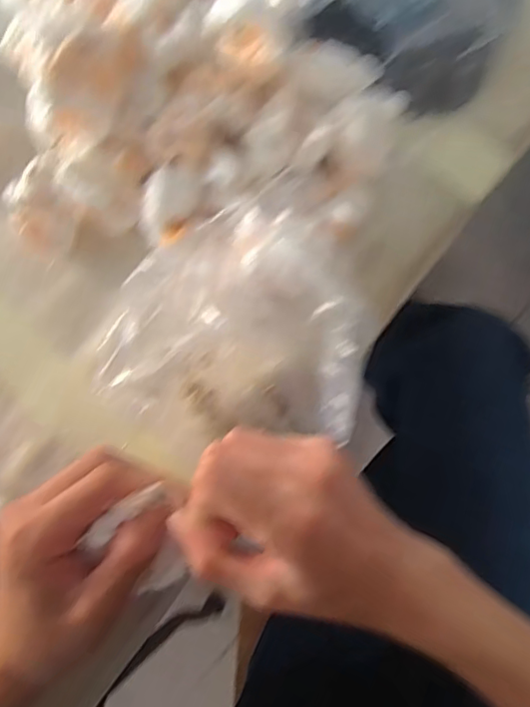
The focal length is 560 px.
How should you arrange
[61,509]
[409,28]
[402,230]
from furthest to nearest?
1. [402,230]
2. [409,28]
3. [61,509]

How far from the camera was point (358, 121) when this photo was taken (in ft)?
1.125

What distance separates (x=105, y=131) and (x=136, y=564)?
10.08 inches

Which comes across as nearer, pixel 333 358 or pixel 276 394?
pixel 333 358

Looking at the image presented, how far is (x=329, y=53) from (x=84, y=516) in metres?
0.306

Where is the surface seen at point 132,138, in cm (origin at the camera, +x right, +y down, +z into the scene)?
(-8.6, -14.0, 36.1)

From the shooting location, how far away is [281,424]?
14.21 inches

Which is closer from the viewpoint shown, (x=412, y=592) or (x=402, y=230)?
(x=412, y=592)

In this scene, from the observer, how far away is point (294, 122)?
35.2 cm

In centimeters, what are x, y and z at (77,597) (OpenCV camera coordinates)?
(-9.2, 11.9, 28.4)

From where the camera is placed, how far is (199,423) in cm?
36.2

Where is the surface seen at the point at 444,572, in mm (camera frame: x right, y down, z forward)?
(96, 117, 303)

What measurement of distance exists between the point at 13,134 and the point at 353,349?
0.291 meters

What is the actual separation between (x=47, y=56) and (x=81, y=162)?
0.204ft

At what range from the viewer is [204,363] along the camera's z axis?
14.13 inches

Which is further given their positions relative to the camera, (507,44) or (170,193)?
(507,44)

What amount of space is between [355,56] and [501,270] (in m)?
0.884

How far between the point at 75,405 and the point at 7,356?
0.201 feet

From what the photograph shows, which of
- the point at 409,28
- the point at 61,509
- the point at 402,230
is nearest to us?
the point at 61,509

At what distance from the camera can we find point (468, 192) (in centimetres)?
38.6

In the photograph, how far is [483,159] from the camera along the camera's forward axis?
15.09 inches

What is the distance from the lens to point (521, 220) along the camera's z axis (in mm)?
1233

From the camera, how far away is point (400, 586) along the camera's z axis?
283mm
